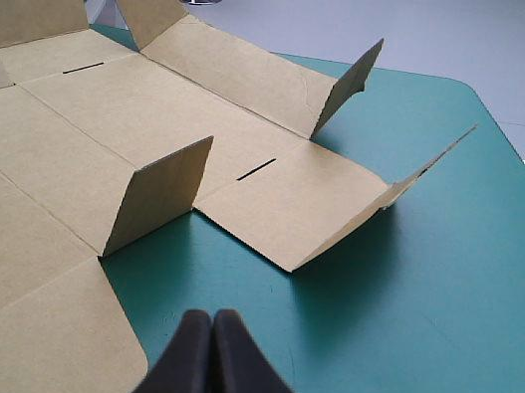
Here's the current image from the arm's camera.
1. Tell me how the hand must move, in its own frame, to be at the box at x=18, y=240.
Left: 137 mm / down: 70 mm / forward: 224 mm.
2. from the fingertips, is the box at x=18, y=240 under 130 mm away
No.
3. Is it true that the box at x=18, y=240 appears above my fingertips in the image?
Yes.
